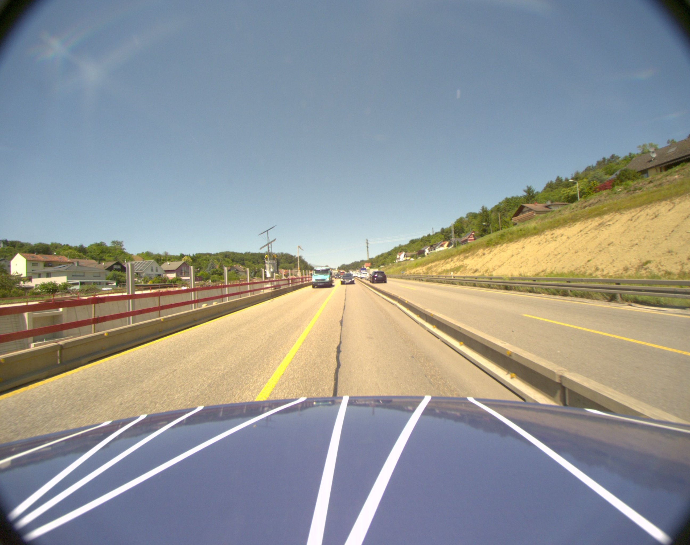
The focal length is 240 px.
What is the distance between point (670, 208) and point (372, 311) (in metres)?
20.5

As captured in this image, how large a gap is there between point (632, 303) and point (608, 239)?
1079 centimetres

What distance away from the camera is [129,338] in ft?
18.2

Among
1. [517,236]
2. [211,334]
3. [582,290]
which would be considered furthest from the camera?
[517,236]

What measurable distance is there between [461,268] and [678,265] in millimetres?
21594

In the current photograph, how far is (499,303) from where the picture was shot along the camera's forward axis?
11.1 m

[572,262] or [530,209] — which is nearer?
[572,262]

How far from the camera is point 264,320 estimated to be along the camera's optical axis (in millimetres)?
9067

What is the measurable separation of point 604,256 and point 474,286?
755 centimetres

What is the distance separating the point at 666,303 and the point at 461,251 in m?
33.6

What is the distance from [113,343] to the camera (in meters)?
5.17

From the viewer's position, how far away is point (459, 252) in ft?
137

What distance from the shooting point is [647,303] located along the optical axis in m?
8.51

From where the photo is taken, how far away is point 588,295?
33.6ft

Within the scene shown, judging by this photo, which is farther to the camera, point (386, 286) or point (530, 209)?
point (530, 209)

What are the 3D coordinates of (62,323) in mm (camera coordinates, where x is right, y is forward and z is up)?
(-31610, 26986, -5346)

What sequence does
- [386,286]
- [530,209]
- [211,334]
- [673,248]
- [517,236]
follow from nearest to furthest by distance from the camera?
[211,334] → [673,248] → [386,286] → [517,236] → [530,209]

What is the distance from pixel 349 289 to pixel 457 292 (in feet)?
34.1

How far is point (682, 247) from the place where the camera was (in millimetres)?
11760

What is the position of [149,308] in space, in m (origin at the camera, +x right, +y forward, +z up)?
(-31.93, 39.30, -5.37)

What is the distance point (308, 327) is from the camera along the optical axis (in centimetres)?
756

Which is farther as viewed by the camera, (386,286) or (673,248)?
(386,286)

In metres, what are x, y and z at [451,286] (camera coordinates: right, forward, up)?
(9.42, 21.76, -1.02)
